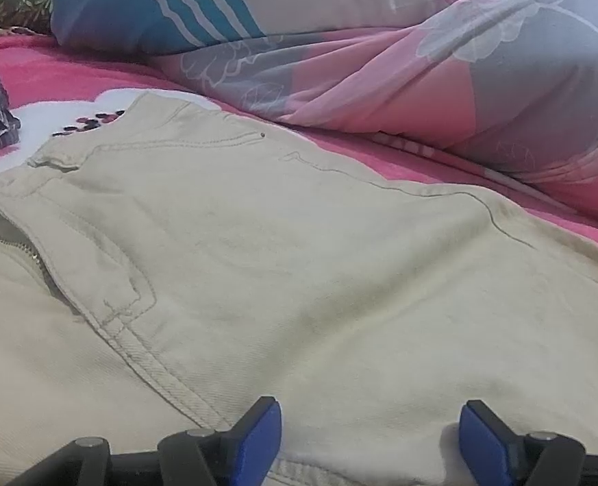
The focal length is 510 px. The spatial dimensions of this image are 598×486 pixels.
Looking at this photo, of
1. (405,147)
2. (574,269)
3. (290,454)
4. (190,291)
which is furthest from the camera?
(405,147)

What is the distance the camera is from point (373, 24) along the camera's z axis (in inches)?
15.78

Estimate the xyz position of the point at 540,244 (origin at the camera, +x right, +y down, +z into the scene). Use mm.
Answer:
(153, -1, 301)

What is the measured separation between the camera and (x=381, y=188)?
1.004 feet

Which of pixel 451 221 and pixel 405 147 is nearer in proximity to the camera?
pixel 451 221

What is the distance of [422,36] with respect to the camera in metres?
0.38

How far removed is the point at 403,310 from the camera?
21.5 centimetres

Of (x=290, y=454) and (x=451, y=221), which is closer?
(x=290, y=454)

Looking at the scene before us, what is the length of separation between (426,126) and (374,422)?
31.5 centimetres

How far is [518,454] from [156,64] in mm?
510

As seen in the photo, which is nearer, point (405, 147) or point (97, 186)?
point (97, 186)

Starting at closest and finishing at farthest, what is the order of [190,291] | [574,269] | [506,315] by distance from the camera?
[190,291] → [506,315] → [574,269]

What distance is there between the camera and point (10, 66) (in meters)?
0.46

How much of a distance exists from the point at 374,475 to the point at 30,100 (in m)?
0.42

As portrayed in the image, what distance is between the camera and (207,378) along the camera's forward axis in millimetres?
160

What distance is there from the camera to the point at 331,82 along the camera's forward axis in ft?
1.37

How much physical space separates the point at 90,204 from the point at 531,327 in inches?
8.56

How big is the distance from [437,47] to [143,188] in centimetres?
25.2

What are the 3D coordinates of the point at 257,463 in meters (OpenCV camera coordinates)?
(-0.011, 0.050, 0.110)

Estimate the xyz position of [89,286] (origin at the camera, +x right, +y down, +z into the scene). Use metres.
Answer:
(-0.081, 0.015, 0.184)

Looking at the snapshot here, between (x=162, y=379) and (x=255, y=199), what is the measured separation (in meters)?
0.12

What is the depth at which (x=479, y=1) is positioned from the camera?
356mm

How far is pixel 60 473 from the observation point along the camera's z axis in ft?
0.28
